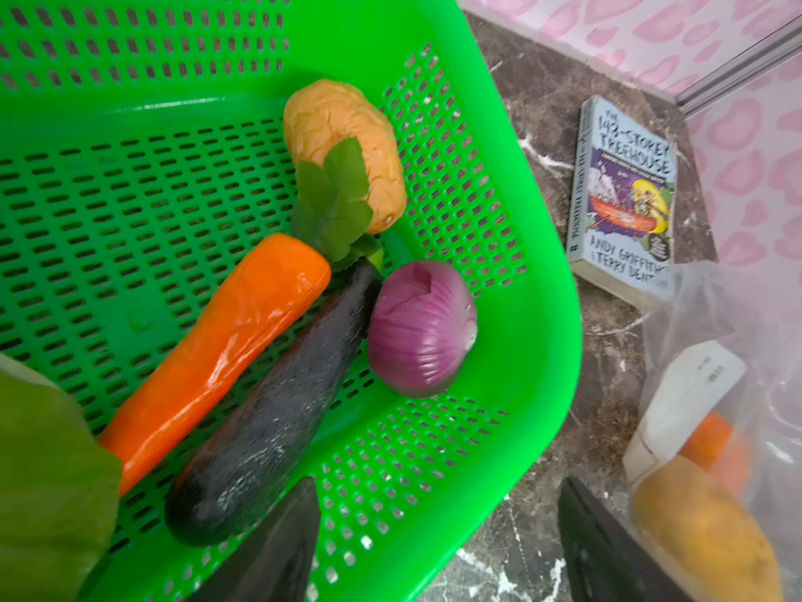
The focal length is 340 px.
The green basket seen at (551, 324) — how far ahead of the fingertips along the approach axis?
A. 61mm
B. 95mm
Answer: B.
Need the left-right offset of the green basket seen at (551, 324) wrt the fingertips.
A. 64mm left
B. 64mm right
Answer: B.
